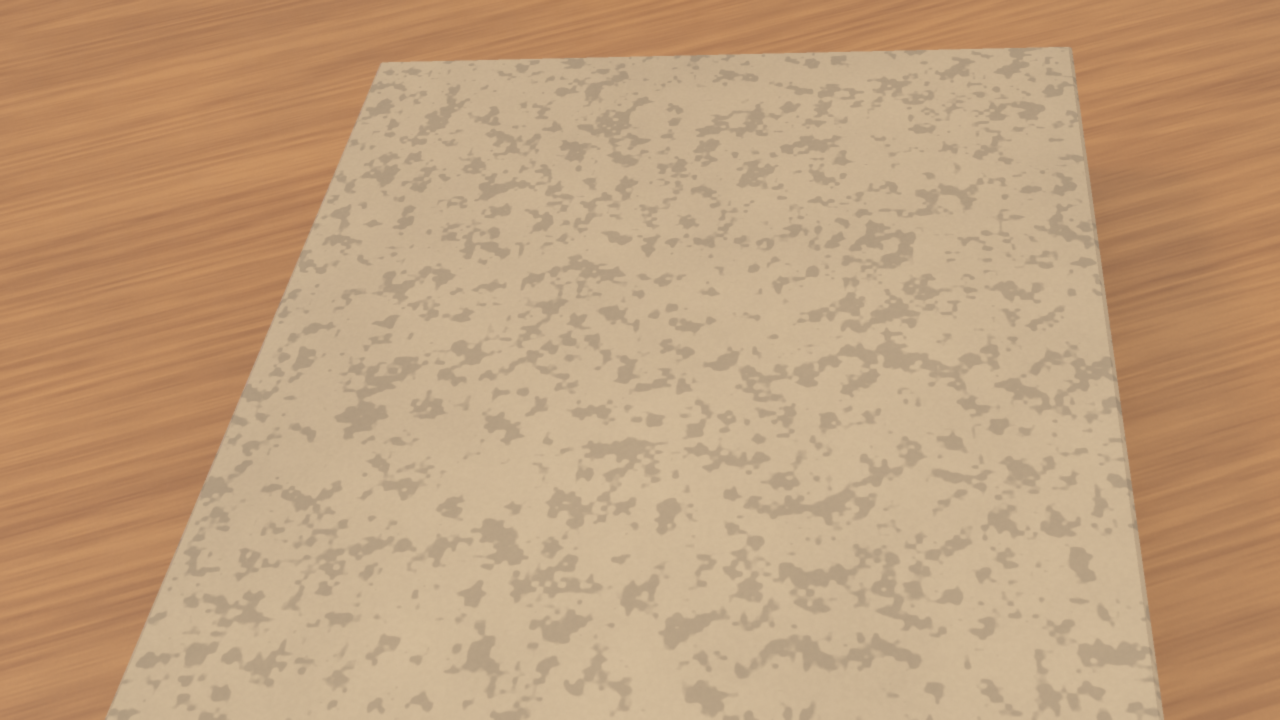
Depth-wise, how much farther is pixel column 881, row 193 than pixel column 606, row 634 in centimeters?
6.5 cm
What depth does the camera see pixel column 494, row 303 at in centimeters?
27.4 cm
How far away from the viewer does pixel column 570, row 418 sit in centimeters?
25.1 cm
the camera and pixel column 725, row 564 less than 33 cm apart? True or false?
true
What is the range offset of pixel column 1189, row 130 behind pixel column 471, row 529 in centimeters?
10.1 cm
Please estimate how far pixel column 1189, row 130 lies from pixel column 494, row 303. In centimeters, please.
16.0 cm
